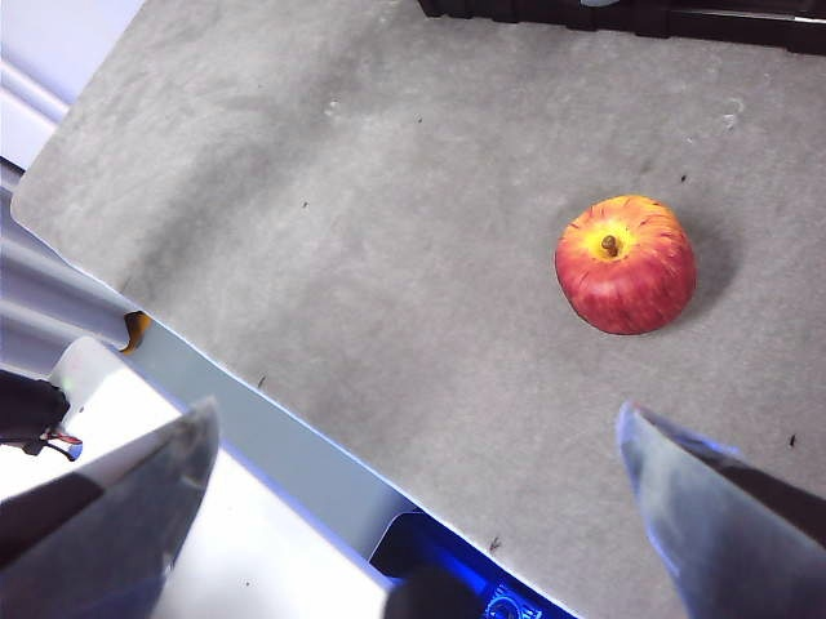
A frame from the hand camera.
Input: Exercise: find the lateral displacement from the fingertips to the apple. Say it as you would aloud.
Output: Right: ten centimetres
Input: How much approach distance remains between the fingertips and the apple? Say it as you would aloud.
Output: Seventeen centimetres
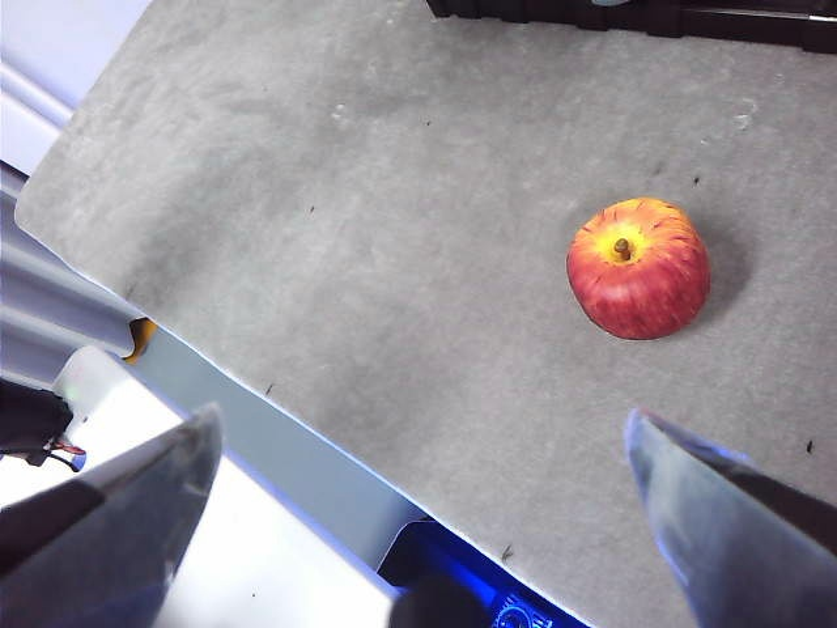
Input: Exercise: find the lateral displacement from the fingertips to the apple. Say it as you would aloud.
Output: Right: ten centimetres
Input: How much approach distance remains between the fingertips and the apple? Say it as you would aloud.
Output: Seventeen centimetres
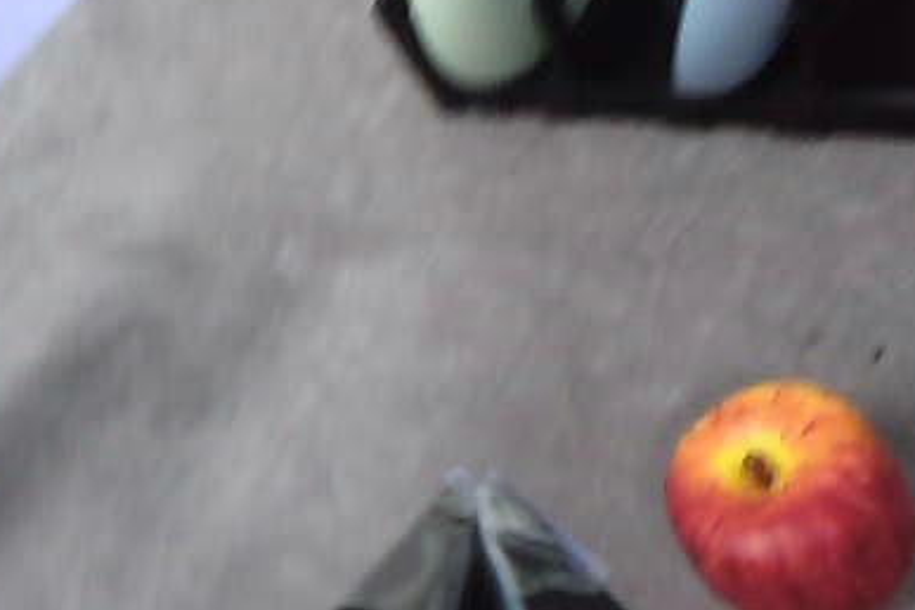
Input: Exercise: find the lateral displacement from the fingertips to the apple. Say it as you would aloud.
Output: Right: nine centimetres
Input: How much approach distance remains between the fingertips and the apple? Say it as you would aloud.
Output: Fourteen centimetres
